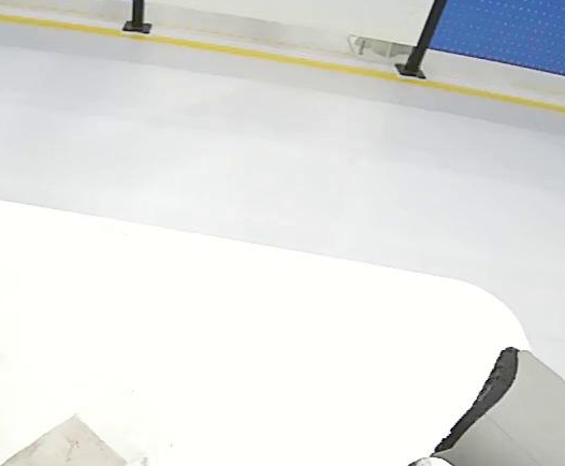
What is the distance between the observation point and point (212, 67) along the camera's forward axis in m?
2.509

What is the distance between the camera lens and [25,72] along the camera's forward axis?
2.088 meters

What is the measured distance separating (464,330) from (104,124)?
1717 millimetres

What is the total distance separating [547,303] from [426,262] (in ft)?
1.286

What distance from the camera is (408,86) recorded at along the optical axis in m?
2.859

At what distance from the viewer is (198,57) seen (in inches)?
100.53

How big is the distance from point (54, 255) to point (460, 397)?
0.350m

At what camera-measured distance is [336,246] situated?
1.635 m

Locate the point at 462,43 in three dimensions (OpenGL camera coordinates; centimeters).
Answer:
(88.0, 94.3, -292.8)

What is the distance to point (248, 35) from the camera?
2.834 metres

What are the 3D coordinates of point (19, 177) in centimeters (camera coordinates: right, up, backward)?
(-81.8, 17.5, -153.8)

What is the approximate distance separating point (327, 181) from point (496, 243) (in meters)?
0.618

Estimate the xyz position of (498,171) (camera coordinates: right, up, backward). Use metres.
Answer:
(0.873, 0.244, -2.339)

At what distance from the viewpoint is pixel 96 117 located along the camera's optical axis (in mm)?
1922

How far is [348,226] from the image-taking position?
173.6 centimetres

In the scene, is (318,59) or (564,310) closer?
(564,310)

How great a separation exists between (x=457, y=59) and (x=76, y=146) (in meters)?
2.095

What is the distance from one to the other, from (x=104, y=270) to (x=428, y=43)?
280.5 cm

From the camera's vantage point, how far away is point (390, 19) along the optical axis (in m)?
2.834
